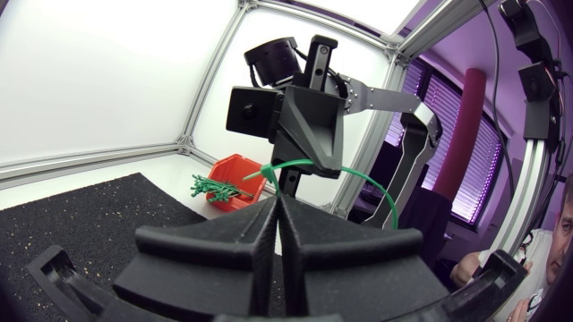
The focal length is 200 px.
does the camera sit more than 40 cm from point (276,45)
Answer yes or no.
no
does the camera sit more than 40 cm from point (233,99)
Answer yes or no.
no
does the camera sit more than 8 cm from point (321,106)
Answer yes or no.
yes
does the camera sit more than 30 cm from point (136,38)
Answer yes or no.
yes
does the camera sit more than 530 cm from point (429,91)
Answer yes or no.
no
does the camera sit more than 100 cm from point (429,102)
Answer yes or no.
yes
